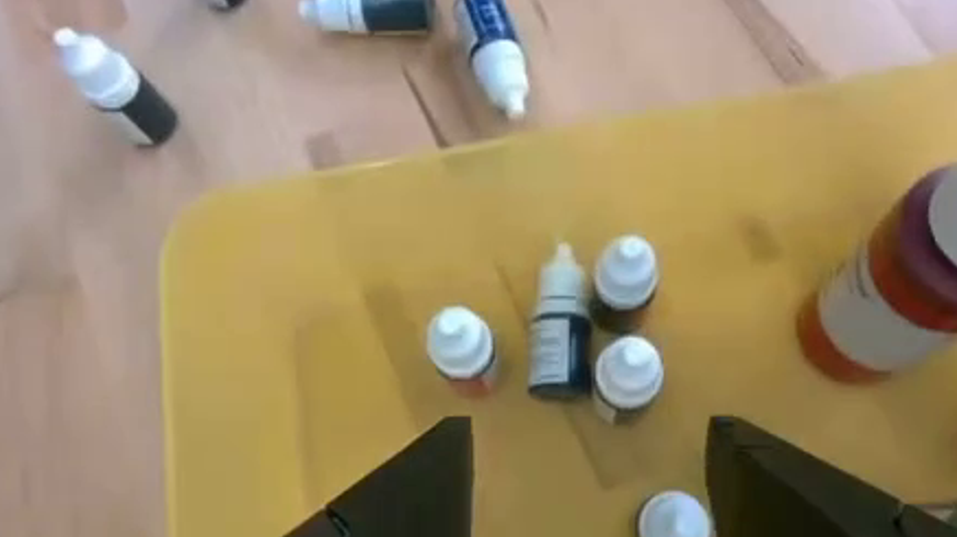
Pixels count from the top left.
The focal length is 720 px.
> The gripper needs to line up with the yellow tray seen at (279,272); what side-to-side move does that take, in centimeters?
Estimate: 9 cm to the left.
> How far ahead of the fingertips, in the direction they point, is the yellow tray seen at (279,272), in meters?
It's 0.11 m.
